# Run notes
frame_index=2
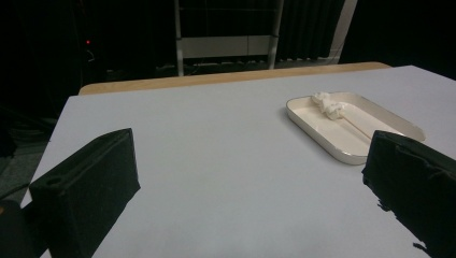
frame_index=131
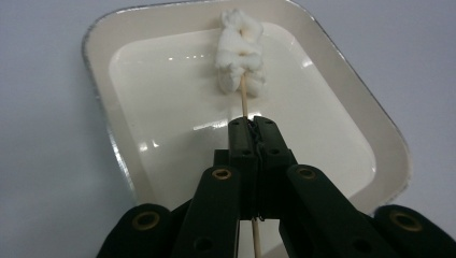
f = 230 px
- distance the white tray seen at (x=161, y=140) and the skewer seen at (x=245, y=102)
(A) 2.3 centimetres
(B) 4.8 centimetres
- B
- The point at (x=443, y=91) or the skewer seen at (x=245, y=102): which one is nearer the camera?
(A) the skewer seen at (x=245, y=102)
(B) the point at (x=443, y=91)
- A
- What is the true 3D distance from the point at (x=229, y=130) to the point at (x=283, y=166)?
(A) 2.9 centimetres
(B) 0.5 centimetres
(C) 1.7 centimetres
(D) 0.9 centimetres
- A
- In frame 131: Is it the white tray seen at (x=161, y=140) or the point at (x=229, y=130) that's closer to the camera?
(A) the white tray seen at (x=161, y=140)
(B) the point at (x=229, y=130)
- B
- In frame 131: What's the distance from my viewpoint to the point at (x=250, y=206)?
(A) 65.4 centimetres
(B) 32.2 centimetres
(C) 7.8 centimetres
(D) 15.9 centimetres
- C
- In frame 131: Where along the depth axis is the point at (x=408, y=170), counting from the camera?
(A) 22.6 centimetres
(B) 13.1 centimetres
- B
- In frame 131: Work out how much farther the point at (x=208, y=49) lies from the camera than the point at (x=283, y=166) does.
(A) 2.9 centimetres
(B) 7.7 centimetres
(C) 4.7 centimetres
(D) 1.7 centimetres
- B
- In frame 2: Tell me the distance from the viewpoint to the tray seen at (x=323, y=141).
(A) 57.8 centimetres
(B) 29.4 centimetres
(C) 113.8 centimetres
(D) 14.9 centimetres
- B
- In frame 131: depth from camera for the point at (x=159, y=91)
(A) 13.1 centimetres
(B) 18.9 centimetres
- A
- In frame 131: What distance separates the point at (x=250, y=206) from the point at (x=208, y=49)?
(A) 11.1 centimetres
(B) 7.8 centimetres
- A
